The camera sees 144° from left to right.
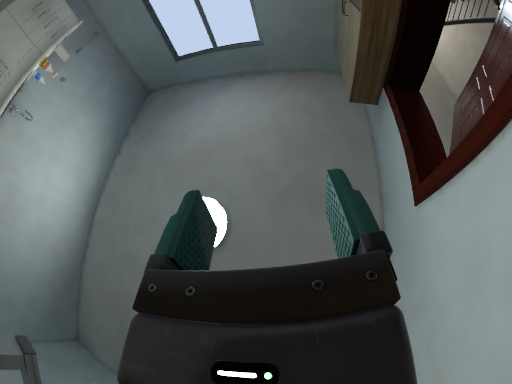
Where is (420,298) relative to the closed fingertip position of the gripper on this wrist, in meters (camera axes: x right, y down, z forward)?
(0.890, 0.573, 0.608)

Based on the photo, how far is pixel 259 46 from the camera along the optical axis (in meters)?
2.136

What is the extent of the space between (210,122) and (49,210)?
2.293 m

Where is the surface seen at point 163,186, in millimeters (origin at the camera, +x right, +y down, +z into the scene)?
(-1021, -61, 2084)

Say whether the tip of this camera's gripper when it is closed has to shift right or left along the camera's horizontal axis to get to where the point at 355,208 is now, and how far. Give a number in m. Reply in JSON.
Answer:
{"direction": "right", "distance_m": 0.039}

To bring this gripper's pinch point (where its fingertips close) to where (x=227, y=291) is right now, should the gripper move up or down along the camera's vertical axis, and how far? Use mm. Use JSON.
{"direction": "down", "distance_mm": 26}

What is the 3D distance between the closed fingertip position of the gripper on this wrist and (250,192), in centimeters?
171.2

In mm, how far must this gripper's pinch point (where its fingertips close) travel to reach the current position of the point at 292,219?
1580

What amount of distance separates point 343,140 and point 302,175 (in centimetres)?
58.6

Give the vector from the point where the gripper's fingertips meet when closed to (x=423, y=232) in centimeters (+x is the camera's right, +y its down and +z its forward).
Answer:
(93.7, 22.1, 72.3)

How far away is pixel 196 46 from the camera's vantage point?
223.9 centimetres

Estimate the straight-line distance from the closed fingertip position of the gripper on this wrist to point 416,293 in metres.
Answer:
1.257

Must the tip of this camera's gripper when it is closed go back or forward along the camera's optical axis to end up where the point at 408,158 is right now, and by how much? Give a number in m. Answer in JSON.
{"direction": "forward", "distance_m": 0.927}

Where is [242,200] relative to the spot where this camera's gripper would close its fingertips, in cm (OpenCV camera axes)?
(-12.8, 7.0, 169.6)

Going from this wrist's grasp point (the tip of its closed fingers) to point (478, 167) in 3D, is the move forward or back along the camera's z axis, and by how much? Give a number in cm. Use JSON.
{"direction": "forward", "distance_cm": 30.6}

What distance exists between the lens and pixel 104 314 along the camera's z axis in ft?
5.273

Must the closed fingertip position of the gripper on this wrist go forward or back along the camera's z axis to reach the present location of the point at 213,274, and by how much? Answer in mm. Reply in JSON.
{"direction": "back", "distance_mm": 64}

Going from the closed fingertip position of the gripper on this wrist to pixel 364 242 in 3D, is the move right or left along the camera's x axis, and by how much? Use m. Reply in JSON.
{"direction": "right", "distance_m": 0.036}

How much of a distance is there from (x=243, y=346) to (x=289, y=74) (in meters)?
2.920

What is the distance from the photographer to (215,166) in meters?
2.036
